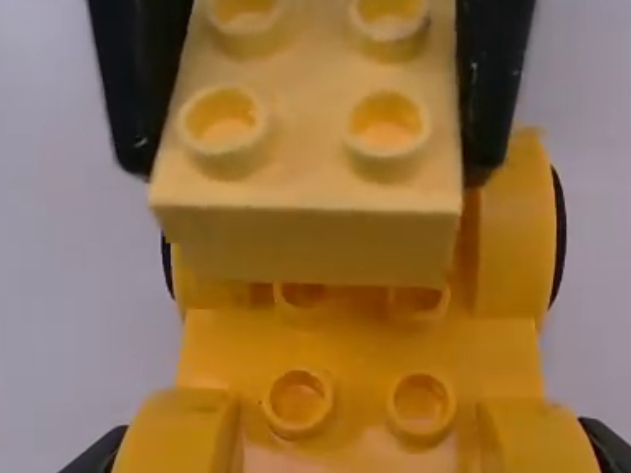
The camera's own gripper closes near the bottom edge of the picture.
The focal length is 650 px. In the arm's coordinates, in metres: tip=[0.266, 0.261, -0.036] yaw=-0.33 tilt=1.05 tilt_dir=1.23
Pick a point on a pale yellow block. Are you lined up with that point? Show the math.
Pale yellow block: at (308, 159)
Going straight down, the gripper lands at: (358, 462)
Error right in the picture ~ -0.006 m
Error up in the picture ~ 0.020 m
Picture right, in the arm's axes = (cos(yaw), sin(yaw)) = (cos(-0.33), sin(-0.33)) = (0.946, -0.324)
Picture up, in the arm's axes = (-sin(yaw), cos(yaw)) = (0.324, 0.946)
Move = error right * picture right + error up * picture up = -0.006 * (0.946, -0.324) + 0.020 * (0.324, 0.946) = (0.001, 0.021) m
Goal = tip + move = (0.266, 0.261) + (0.001, 0.021) = (0.267, 0.282) m
Distance to move = sqrt(0.001**2 + 0.021**2) = 0.021 m
Lined up (within 0.02 m)? 0.021 >= 0.02, so no
